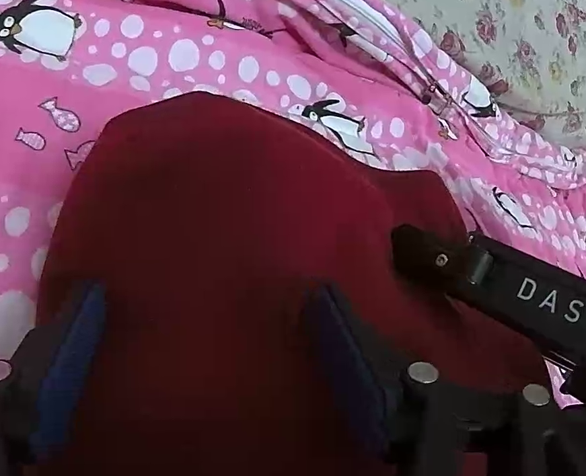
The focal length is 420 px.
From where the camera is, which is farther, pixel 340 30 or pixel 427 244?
pixel 340 30

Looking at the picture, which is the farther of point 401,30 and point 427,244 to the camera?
point 401,30

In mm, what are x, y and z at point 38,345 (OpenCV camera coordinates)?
(-53, 25, 75)

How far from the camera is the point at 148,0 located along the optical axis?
7.89 inches

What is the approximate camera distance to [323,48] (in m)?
0.25

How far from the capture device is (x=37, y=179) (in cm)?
13.3

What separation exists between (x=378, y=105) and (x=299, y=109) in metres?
0.07

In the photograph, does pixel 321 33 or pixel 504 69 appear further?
pixel 504 69

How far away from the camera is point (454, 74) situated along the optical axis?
281 mm

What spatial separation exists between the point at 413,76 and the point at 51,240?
25.5 centimetres

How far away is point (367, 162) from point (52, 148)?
0.17 meters

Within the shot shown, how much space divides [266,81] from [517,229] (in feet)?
0.75

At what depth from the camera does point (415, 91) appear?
0.28m

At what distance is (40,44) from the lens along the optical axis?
17.0 cm

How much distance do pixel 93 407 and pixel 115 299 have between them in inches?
1.31

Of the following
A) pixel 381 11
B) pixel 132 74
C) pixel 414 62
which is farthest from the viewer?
pixel 414 62

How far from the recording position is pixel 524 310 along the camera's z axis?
114 millimetres

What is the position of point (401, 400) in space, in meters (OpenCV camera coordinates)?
(0.023, 0.033, 0.078)

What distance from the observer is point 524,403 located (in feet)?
0.23

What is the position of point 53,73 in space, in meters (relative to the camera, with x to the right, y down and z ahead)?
(-0.114, -0.079, 0.164)

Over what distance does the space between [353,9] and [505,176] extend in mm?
231

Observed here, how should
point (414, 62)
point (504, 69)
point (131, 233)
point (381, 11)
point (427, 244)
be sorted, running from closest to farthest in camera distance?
1. point (131, 233)
2. point (427, 244)
3. point (381, 11)
4. point (414, 62)
5. point (504, 69)

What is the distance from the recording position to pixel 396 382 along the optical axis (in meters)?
0.08
